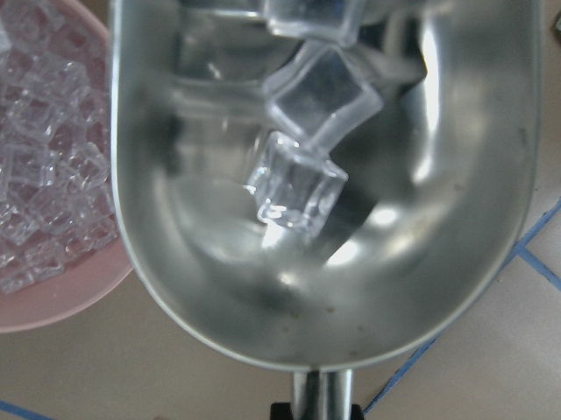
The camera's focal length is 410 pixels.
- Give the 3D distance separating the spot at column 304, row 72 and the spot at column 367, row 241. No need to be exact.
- A string stretched from the spot at column 304, row 72 to the spot at column 367, row 241 would measure 6 cm.
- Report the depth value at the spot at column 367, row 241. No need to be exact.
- The range from the camera to the spot at column 367, row 241 is 14 cm.
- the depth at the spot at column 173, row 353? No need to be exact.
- The distance between the camera and the spot at column 173, row 353 comes out to 38 cm.
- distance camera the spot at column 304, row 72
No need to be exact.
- In camera coordinates, the spot at column 304, row 72 has a depth of 14 cm.
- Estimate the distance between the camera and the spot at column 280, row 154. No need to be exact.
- The spot at column 280, row 154 is at a depth of 14 cm.
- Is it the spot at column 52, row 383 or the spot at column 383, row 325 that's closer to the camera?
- Between the spot at column 52, row 383 and the spot at column 383, row 325, the lens is nearest to the spot at column 383, row 325.
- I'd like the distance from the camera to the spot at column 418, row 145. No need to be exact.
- The distance from the camera to the spot at column 418, row 145 is 15 cm.
